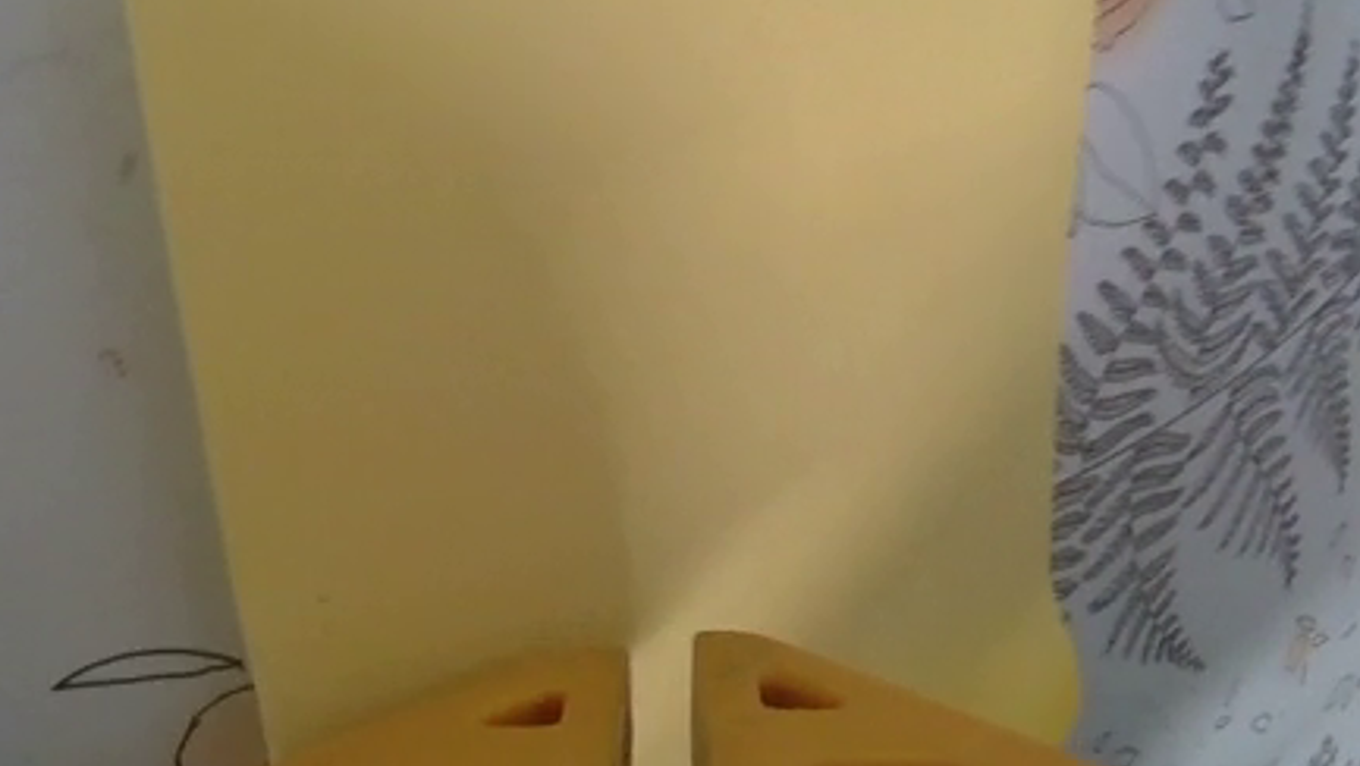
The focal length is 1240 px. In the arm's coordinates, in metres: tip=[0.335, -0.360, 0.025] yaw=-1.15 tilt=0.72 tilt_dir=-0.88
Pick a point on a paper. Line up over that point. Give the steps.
Paper: at (620, 158)
Where the gripper would land: (594, 650)
Offset right in the picture: about 0.003 m
Offset up in the picture: about 0.040 m
Picture right, in the arm's axes = (cos(yaw), sin(yaw)) = (cos(-1.15), sin(-1.15)) = (0.408, -0.913)
Picture up, in the arm's axes = (-sin(yaw), cos(yaw)) = (0.913, 0.408)
Move = offset right * picture right + offset up * picture up = 0.003 * (0.408, -0.913) + 0.040 * (0.913, 0.408) = (0.038, 0.014) m
Goal = tip + move = (0.335, -0.360) + (0.038, 0.014) = (0.373, -0.346) m
Length of the move = sqrt(0.038^2 + 0.014^2) = 0.040 m
Already lined up (within 0.02 m)? 0.040 >= 0.02, so no
